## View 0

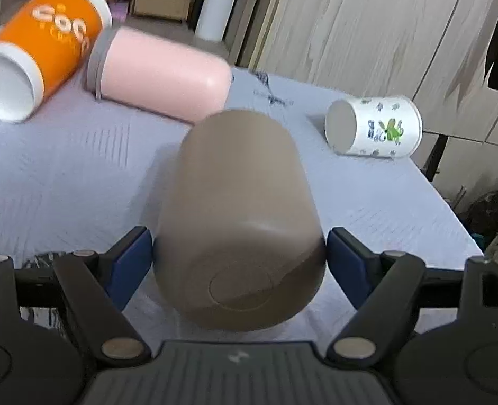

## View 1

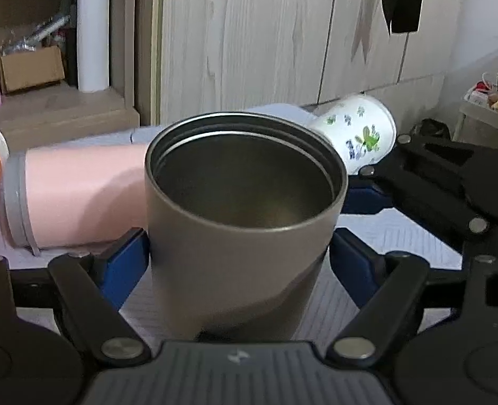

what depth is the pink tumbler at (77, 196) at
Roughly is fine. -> Roughly 22 cm from the viewpoint.
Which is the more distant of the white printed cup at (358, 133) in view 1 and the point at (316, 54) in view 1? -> The point at (316, 54) in view 1 is the farther one.
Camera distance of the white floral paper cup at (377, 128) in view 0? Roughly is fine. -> About 37 cm from the camera.
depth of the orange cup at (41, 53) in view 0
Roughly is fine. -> Depth: 25 cm.
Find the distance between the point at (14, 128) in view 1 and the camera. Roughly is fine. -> Roughly 54 cm.
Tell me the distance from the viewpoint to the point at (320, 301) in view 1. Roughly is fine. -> It's about 24 cm away.
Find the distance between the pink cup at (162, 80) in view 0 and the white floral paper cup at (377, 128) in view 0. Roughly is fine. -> The distance is about 21 cm.
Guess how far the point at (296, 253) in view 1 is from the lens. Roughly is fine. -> Depth: 12 cm.
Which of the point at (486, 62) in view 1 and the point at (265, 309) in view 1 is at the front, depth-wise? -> Looks like the point at (265, 309) in view 1.
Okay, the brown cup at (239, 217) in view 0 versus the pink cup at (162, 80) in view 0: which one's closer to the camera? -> The brown cup is closest.
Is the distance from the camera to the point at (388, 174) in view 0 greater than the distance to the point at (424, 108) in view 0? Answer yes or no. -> no
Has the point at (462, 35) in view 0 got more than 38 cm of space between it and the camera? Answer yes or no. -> yes
